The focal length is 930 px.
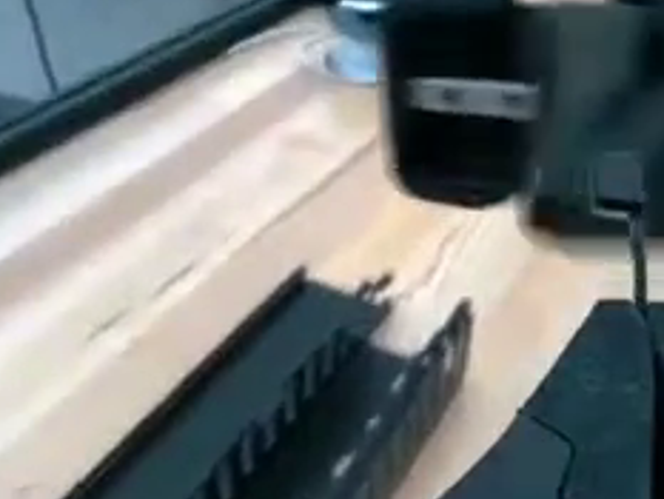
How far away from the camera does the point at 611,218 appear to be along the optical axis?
0.212m

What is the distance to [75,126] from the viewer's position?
1.956 feet

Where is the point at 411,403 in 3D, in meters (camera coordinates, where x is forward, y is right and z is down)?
(0.373, 0.033, 0.061)

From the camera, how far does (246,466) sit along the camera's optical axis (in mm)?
370

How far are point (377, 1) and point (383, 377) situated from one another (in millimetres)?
380

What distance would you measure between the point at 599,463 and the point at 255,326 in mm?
400

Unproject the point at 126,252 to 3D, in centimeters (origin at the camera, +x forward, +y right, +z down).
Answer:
(51.0, -10.0, 0.1)

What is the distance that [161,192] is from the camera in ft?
1.809

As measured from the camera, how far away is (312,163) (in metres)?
0.571

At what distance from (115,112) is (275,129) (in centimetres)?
9.8

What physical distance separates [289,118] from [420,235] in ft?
0.467

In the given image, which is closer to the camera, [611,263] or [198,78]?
[611,263]

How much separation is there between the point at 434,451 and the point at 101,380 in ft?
0.491

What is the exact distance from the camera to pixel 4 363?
0.454m

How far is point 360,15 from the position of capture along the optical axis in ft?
2.199

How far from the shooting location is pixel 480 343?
1.472 ft

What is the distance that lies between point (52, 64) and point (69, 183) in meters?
2.094

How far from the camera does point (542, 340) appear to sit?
0.449 m

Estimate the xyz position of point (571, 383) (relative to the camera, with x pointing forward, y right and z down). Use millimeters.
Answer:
(80, 21, 12)
